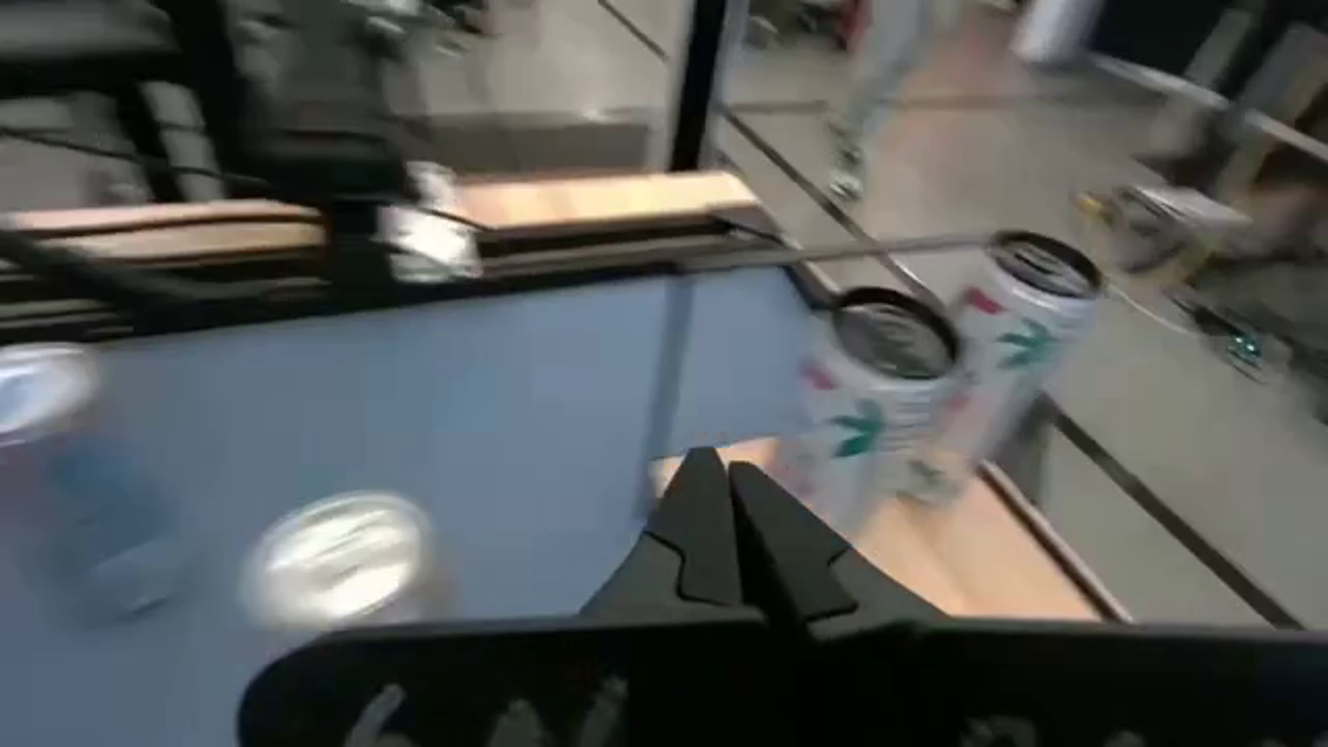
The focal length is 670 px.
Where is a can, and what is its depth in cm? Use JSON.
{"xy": [1021, 312], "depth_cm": 30.6}
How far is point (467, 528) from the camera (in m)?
0.396
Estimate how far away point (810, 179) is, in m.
2.659
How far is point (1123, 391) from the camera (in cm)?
198.9
